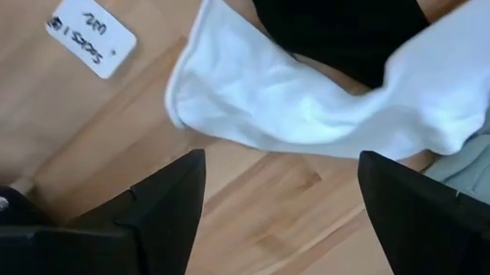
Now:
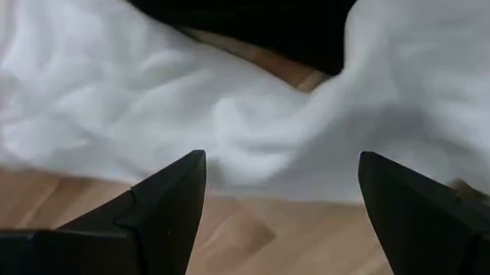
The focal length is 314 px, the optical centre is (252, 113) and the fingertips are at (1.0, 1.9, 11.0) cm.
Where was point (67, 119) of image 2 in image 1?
[217, 99]
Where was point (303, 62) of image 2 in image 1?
[358, 80]
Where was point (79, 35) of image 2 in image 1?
[235, 51]
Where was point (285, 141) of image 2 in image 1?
[344, 122]
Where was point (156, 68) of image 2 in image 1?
[275, 74]
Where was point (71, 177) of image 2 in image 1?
[207, 135]
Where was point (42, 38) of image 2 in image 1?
[213, 51]
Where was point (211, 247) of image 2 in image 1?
[282, 185]
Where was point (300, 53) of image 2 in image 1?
[355, 75]
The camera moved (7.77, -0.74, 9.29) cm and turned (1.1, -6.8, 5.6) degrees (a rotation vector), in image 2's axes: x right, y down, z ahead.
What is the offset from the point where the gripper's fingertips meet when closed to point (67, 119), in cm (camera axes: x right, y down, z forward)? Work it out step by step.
In image 1: (217, 99)
Lens distortion: small
Corrected for the turn = (217, 99) rotated by (-1.1, 6.8, -5.6) degrees = (253, 107)
Parallax in x = 253 - 67 = 186 px
Pixels from centre = 253 - 252 = 1 px
Depth = (focal length * move right - pixels from centre * move ahead) / parallax = (314 * 7.77 - 1 * 9.29) / 186 = (2439.78 - 9.29) / 186 = 2430.49 / 186 = 13.1 cm
Right of the camera = (x - centre x) * depth / focal length = (67 - 252) * 13.1 / 314 = -7.7 cm
Down from the camera = (y - centre y) * depth / focal length = (119 - 113) * 13.1 / 314 = 0.3 cm
From the fingertips = (right, down, depth) - fingertips = (-7.7, 0.3, 13.1) - (1.0, 1.9, 11.0) = (-8.7, -1.6, 2.1) cm
Between the fingers? no
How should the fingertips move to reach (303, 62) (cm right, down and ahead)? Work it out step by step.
In image 1: (358, 80)
Lens distortion: small
Corrected for the turn = (358, 80) rotated by (-1.1, 6.8, -5.6) degrees = (397, 72)
Parallax in x = 397 - 303 = 94 px
Pixels from centre = 397 - 252 = 145 px
Depth = (focal length * move right - pixels from centre * move ahead) / parallax = (314 * 7.77 - 145 * 9.29) / 94 = (2439.78 - 1347.05) / 94 = 1092.73 / 94 = 11.6 cm
Right of the camera = (x - centre x) * depth / focal length = (303 - 252) * 11.6 / 314 = 1.9 cm
Down from the camera = (y - centre y) * depth / focal length = (62 - 113) * 11.6 / 314 = -1.9 cm
From the fingertips = (right, down, depth) - fingertips = (1.9, -1.9, 11.6) - (1.0, 1.9, 11.0) = (0.9, -3.8, 0.6) cm
Between the fingers? no
